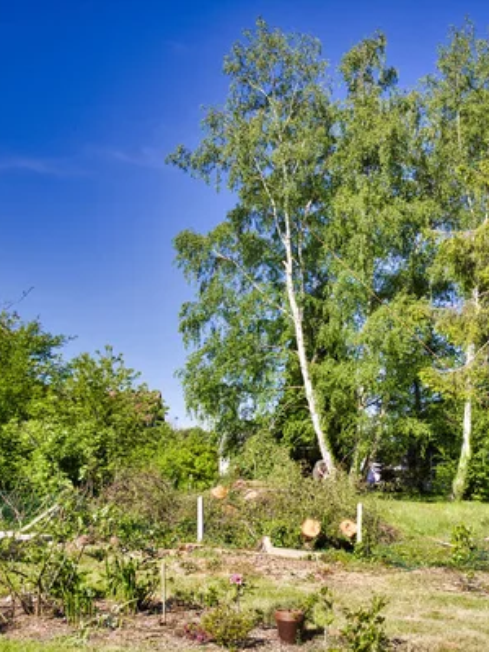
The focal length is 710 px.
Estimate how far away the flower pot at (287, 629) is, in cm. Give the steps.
Edges: (289, 609), (289, 644)
Real size ≈ 36.3 cm
Size in the image = 644 - 609 = 35 px
Depth = focal length × real size / size in the image = 710 × 36.3 / 35 = 736.4 cm
